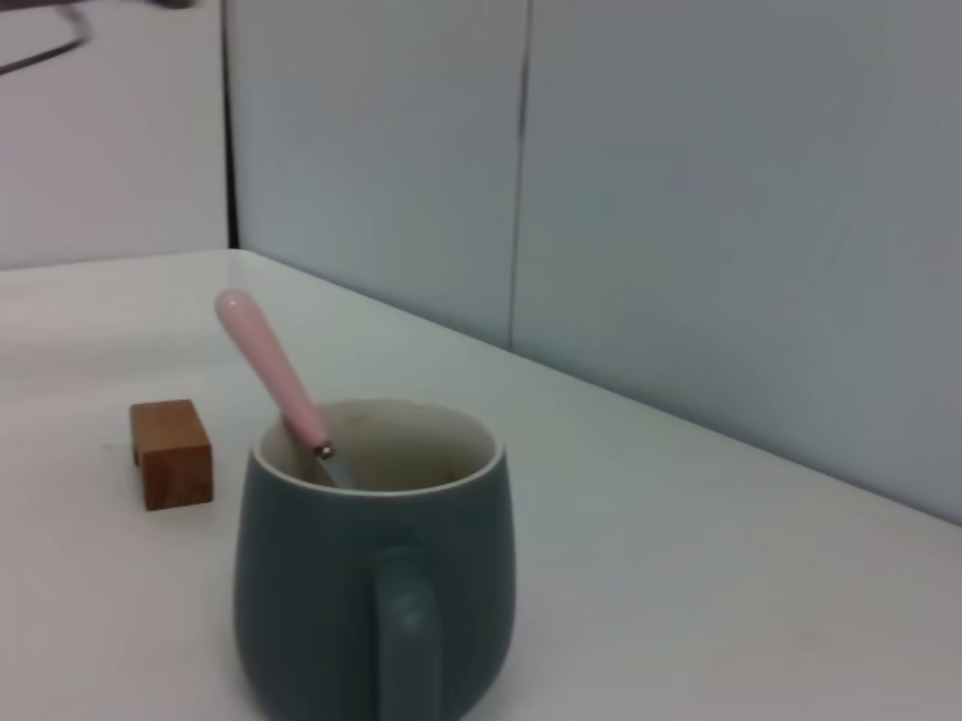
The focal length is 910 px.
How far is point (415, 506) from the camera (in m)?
0.251
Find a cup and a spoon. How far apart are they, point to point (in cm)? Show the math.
Cup: pixel (373, 564), depth ≈ 24.9 cm
Spoon: pixel (272, 365), depth ≈ 29.6 cm
Offset across the image ≈ 6.6 cm
Depth offset = 29.6 - 24.9 = 4.7 cm
Straight-line distance = √(offset across the image² + depth offset²) = √(6.6² + 4.7²) = 8.1 cm
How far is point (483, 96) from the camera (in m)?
0.642
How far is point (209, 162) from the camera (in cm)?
89.1
